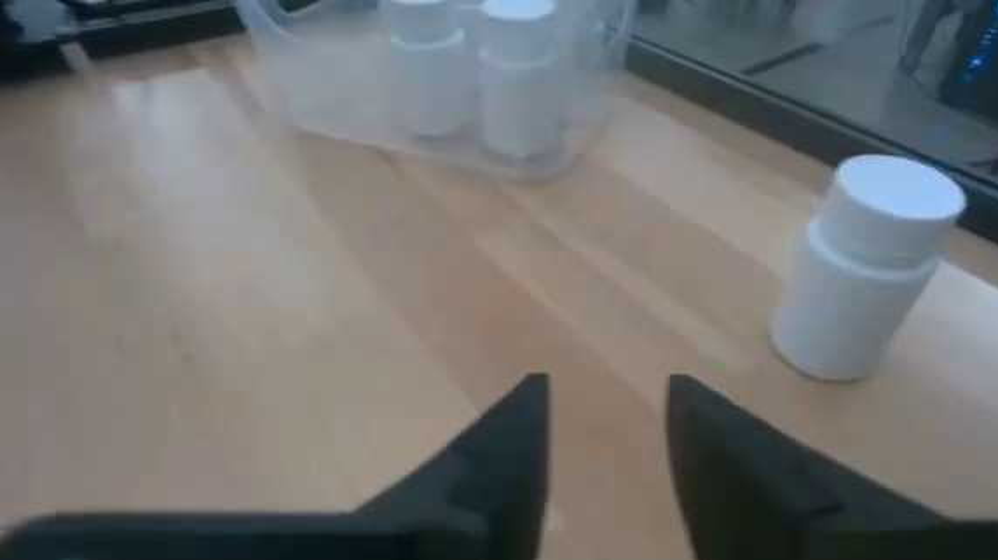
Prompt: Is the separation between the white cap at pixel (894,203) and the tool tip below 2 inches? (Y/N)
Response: N

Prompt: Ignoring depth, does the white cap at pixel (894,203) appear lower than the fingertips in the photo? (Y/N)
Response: N

